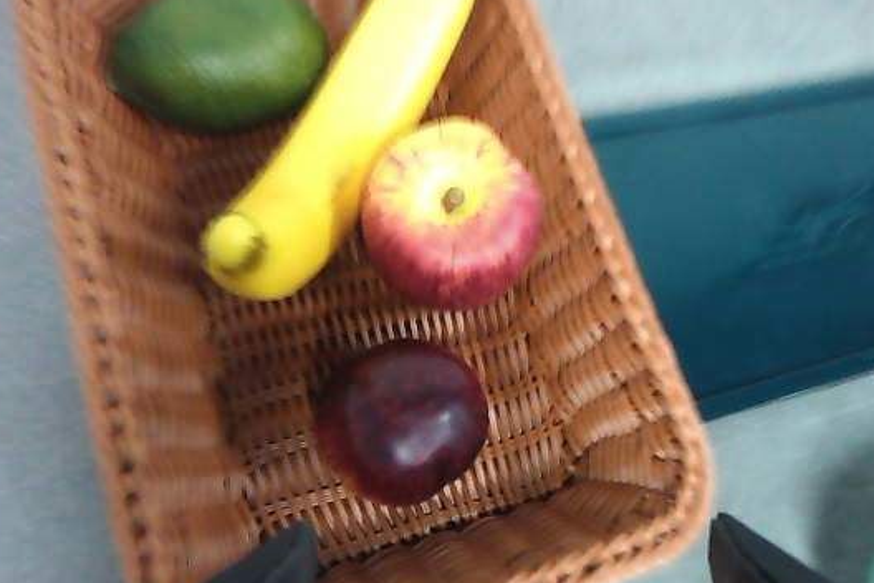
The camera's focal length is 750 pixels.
- Is the red apple at (451, 212)'s center x pixel coordinate less than the green avocado at (219, 50)'s?
- no
- If something were placed exactly halfway between the green avocado at (219, 50) and the red apple at (451, 212), would it appear to the right of the green avocado at (219, 50)?
- yes
- If you crop this photo from the bottom edge upward, is the plum at (399, 421) the last of the two to be cut away, compared with the yellow banana at (345, 120)?
- no
